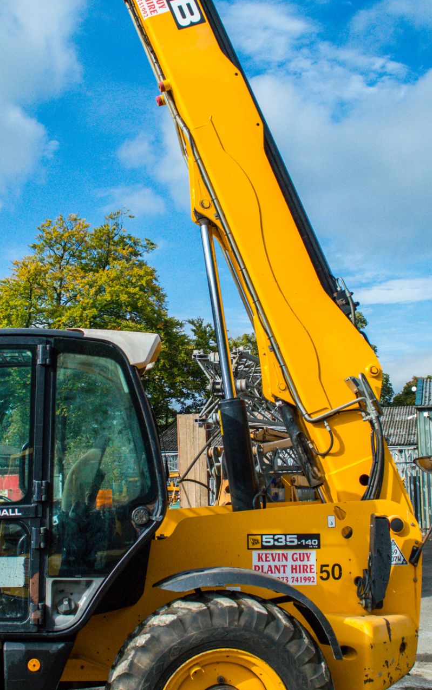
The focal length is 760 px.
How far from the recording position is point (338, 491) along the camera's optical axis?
4.70m

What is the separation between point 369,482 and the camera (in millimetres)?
4625

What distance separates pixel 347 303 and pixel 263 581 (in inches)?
78.4

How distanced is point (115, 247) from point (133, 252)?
3.12ft

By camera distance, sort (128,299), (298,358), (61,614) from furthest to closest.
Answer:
(128,299)
(298,358)
(61,614)

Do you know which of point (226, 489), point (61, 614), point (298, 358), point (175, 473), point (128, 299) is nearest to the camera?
point (61, 614)

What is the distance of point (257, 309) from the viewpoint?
16.3 ft

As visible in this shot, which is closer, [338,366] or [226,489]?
[338,366]

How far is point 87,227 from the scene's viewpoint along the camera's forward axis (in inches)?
1136

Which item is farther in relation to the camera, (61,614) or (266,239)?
(266,239)

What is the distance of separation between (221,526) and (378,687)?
1140 millimetres

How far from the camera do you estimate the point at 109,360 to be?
4.03 m

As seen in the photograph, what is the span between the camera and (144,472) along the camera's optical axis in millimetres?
3939

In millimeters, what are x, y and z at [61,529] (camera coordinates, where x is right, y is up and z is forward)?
(-766, -912, 3730)

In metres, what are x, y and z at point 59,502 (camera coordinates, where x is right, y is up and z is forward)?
(-0.78, -0.78, 3.74)

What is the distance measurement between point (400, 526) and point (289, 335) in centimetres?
133

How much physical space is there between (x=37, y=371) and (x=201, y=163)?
1.99 meters

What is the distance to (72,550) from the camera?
3728mm

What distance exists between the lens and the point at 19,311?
83.3ft

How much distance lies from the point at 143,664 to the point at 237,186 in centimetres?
297

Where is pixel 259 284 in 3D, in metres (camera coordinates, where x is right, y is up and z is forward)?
(0.28, 0.39, 4.92)

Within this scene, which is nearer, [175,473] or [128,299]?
[175,473]

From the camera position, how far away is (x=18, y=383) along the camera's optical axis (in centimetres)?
385
